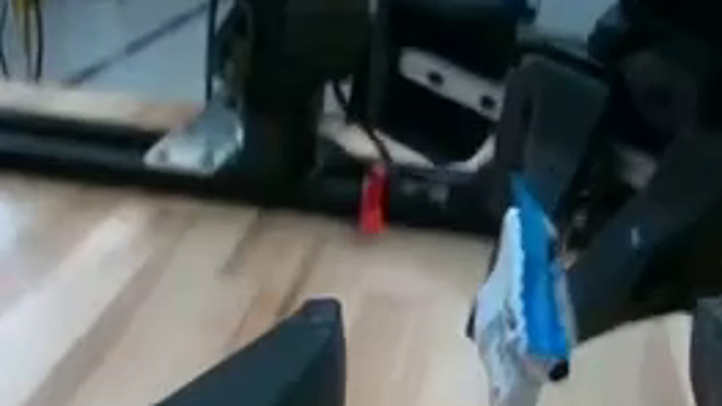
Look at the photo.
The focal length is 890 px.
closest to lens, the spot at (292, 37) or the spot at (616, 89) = the spot at (616, 89)
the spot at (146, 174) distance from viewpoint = 24.4 inches
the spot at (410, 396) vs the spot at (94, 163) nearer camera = the spot at (410, 396)
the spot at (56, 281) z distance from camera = 20.2 inches
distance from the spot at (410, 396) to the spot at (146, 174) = 10.8 inches
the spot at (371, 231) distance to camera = 23.4 inches
